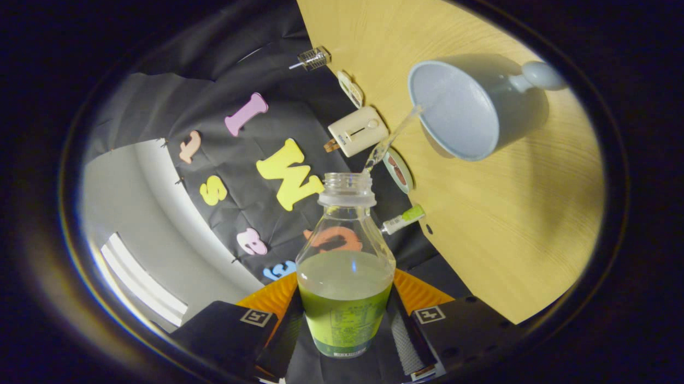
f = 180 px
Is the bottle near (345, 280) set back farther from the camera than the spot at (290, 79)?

No

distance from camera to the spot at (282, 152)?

Roughly 84.6 cm from the viewpoint.

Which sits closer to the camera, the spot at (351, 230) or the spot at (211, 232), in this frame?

The spot at (351, 230) is closer.

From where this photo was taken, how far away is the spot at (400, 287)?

About 9.6 cm.

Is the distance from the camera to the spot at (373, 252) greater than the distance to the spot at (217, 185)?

No

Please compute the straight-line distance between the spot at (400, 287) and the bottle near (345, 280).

That's roughly 4.3 cm.

